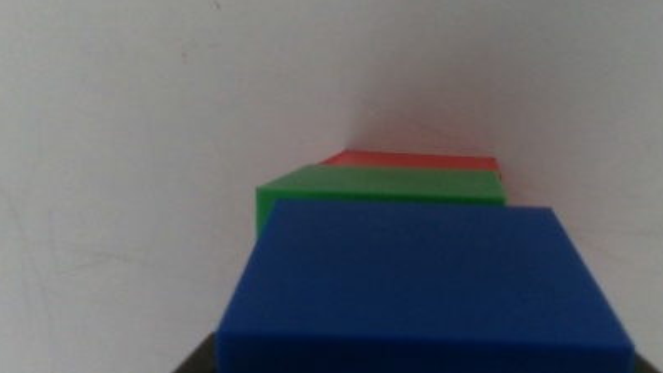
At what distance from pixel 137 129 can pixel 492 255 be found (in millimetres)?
153

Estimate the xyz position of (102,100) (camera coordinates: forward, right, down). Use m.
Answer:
(0.247, -0.073, -0.028)

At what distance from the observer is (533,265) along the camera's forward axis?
12.3cm

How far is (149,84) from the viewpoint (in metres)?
0.244

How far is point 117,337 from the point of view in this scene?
261mm

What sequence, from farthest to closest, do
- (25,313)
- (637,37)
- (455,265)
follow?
(25,313) > (637,37) > (455,265)

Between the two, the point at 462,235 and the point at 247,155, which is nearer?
the point at 462,235

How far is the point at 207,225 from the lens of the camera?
24.9 cm

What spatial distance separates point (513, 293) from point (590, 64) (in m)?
0.135

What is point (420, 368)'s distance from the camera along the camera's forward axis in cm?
9.7

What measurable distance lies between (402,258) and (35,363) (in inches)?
7.55

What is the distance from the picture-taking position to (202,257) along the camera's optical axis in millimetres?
251

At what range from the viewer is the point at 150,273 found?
0.255 metres

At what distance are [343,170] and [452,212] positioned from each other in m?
0.061

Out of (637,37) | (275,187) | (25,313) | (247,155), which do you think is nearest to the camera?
(275,187)

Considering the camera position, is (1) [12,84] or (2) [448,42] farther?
(1) [12,84]

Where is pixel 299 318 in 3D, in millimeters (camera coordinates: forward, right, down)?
(99, -4, 17)

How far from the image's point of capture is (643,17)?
22.1cm

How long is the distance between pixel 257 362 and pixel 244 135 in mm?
153

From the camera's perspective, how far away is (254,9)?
23.5cm

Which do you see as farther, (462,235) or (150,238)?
(150,238)

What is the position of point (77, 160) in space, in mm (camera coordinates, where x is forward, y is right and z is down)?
(251, -83, -8)

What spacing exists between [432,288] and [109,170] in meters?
0.166
